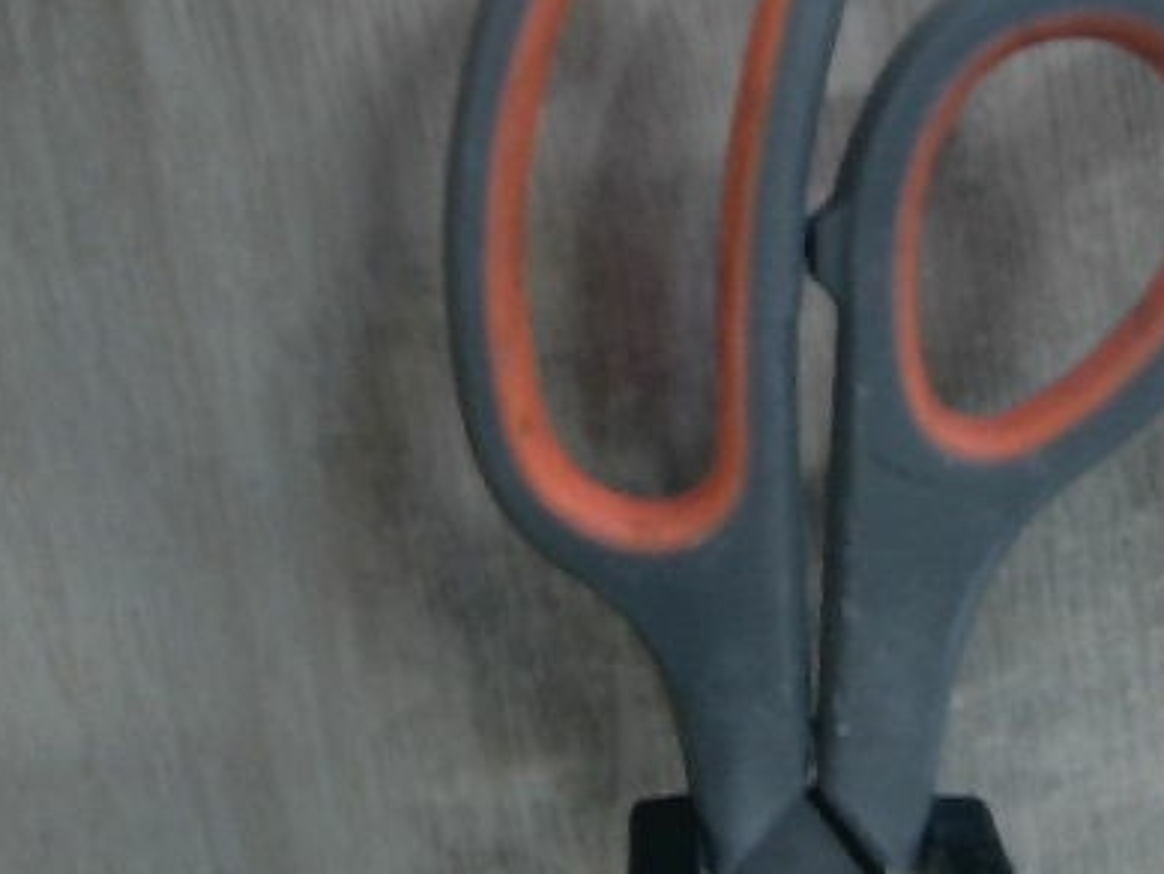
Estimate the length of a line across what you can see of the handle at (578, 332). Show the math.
Physical size ≈ 3.5 cm
Edges: (453, 327), (794, 343)
Size in the image = √((794 − 453)² + (343 − 327)²) = 341 px
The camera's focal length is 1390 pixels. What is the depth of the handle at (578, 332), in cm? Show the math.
Distance from the camera = focal length × physical size ÷ size in the image = 1390 × 3.5 ÷ 341 = 14.3 cm
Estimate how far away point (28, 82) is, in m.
0.154
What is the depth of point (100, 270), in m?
0.158
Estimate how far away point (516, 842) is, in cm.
17.1
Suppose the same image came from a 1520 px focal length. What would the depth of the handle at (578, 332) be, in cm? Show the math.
Distance from the camera = focal length × physical size ÷ size in the image = 1520 × 3.5 ÷ 341 = 15.6 cm
